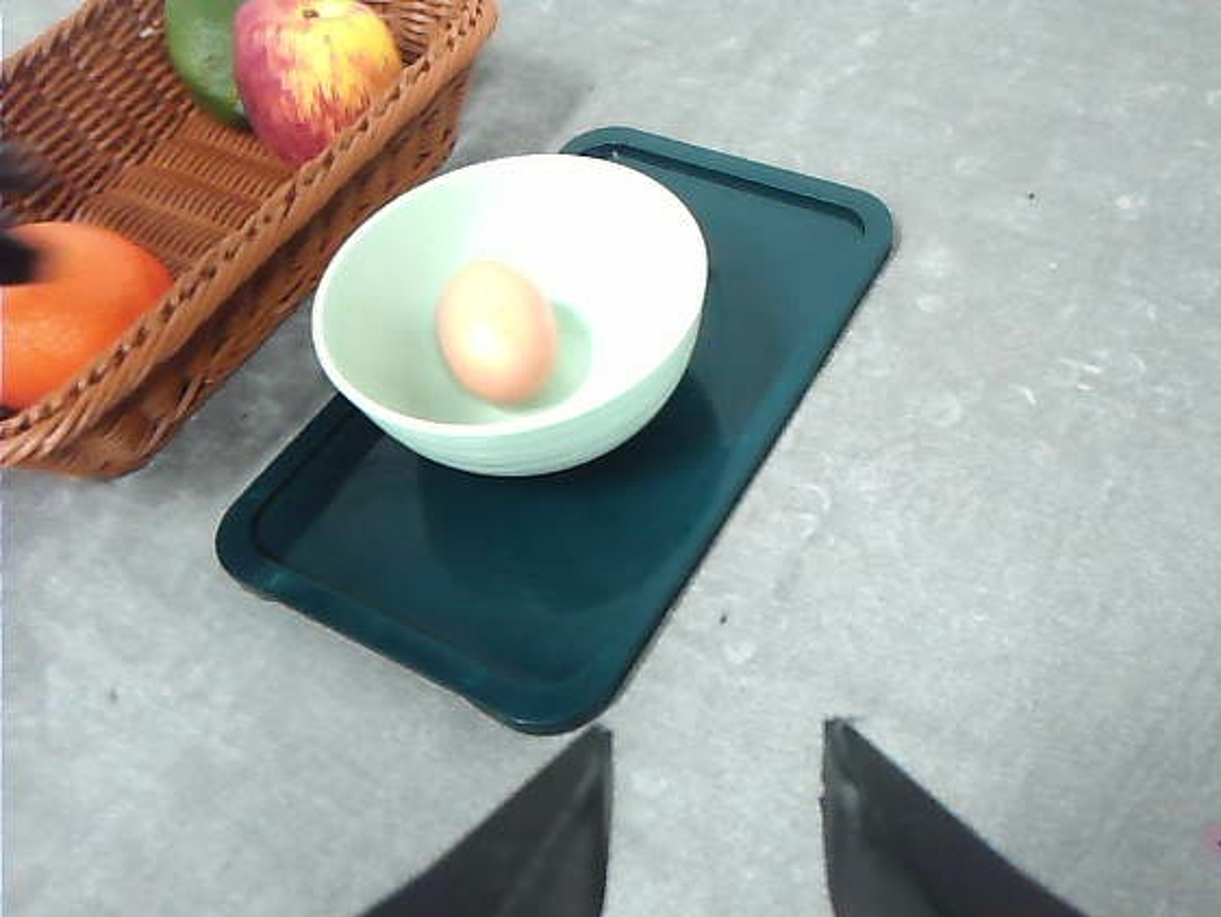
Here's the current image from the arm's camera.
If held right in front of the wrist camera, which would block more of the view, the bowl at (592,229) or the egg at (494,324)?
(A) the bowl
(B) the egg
(A)
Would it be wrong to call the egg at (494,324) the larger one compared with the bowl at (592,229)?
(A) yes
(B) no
(A)
